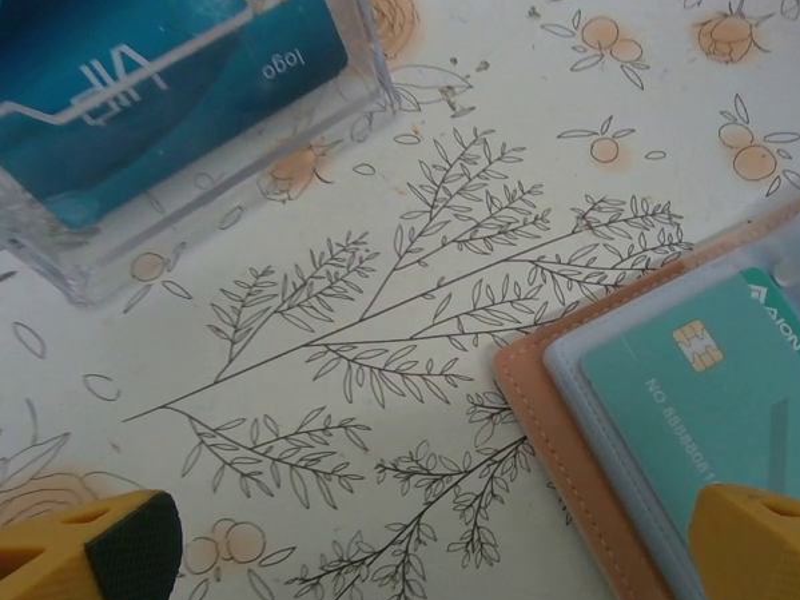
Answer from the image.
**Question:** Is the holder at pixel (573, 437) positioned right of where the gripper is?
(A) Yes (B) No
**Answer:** A

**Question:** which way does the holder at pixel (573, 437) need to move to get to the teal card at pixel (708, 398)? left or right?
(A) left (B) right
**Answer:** B

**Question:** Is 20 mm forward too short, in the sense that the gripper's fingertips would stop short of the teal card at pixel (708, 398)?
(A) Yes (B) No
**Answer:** A

